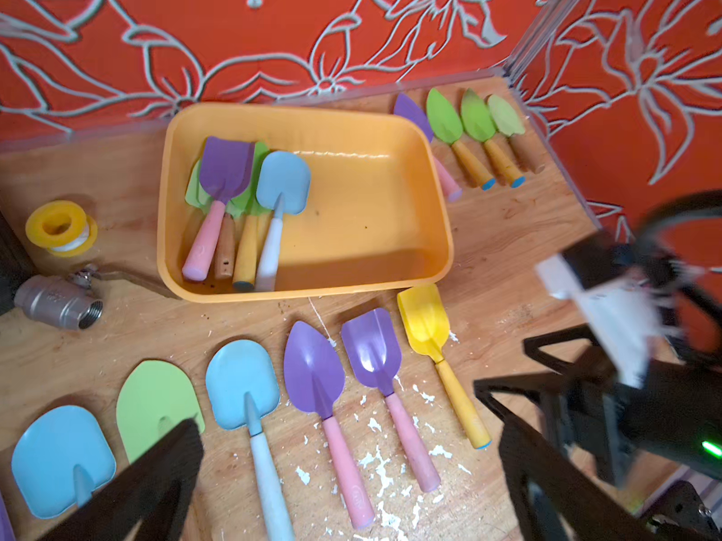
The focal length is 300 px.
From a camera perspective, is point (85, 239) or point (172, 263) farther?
point (85, 239)

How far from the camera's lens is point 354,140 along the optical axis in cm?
46.8

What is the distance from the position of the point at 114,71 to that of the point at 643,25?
0.82m

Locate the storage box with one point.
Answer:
[330, 287]

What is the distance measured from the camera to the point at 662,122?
534 millimetres

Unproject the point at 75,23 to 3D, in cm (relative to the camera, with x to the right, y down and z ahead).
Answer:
(-31.8, -25.7, 31.5)

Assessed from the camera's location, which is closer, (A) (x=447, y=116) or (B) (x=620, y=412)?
(B) (x=620, y=412)

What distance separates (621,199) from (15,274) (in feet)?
3.07

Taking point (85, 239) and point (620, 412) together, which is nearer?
point (620, 412)

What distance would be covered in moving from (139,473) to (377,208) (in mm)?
438

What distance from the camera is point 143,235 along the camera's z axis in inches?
14.91

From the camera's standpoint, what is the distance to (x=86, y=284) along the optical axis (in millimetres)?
328

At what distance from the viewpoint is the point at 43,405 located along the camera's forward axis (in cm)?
30.5

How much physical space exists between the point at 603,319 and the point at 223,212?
39.6 centimetres

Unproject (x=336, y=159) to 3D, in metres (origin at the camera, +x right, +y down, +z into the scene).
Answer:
(-0.040, -0.168, 0.483)

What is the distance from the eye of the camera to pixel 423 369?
0.42 m

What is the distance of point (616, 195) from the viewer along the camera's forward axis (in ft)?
2.06

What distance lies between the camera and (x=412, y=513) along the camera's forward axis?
0.37 m
